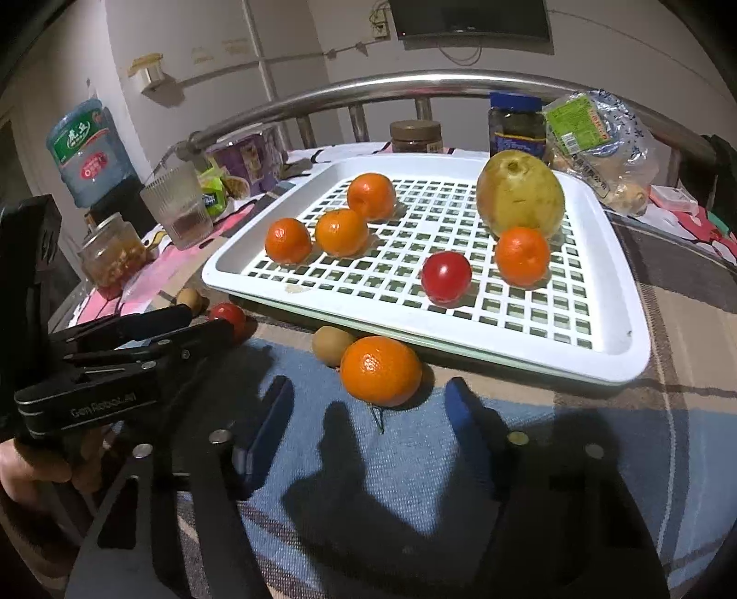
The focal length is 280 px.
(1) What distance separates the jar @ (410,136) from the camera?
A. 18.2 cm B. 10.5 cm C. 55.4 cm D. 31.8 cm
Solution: D
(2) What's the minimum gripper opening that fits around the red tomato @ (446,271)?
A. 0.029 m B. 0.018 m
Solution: A
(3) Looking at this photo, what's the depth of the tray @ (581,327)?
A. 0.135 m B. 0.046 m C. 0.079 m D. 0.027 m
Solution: A
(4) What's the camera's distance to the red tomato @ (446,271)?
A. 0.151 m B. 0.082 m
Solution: A
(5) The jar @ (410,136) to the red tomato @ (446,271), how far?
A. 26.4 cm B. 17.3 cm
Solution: A
